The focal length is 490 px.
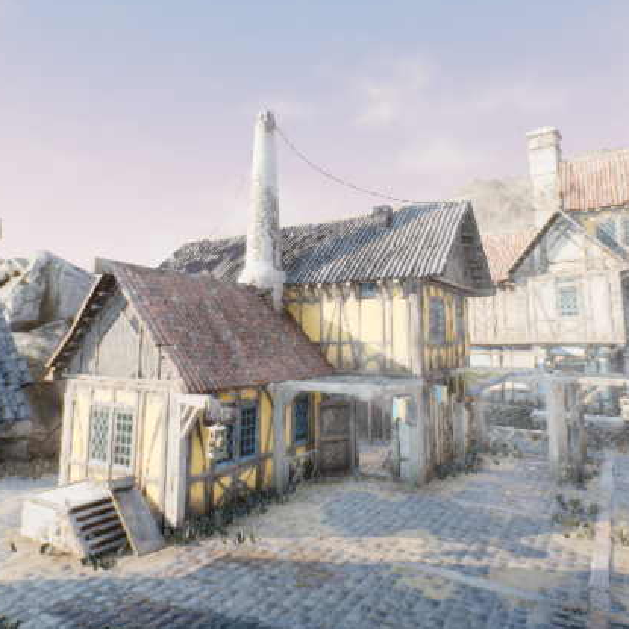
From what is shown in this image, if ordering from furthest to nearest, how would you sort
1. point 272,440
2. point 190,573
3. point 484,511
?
point 272,440, point 484,511, point 190,573

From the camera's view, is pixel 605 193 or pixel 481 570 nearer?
pixel 481 570

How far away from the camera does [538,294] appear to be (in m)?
22.6

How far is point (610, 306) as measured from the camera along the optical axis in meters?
21.0

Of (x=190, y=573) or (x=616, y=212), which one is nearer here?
(x=190, y=573)

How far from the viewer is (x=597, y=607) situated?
794 cm

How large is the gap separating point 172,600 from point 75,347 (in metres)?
6.97

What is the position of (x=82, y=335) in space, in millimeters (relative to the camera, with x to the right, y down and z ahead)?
(-5935, 502, 12243)

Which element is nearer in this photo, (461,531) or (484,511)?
(461,531)

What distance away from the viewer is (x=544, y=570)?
9228mm

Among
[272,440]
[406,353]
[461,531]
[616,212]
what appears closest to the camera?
[461,531]

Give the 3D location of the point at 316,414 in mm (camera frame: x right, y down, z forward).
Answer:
(14, 3006, 15279)

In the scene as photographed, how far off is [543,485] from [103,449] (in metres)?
11.9

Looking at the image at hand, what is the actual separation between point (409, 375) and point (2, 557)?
10.4m

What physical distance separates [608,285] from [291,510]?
16824mm

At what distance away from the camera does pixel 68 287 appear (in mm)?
17529

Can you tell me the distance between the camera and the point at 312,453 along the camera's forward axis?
47.8 ft

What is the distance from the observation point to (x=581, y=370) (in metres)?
21.7

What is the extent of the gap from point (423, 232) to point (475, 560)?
958 cm

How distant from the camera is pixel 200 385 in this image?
1054 cm

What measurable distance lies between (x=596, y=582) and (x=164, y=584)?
7.17m

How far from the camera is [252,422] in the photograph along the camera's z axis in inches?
495

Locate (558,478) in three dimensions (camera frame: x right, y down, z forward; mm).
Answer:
(7110, 4707, 15012)
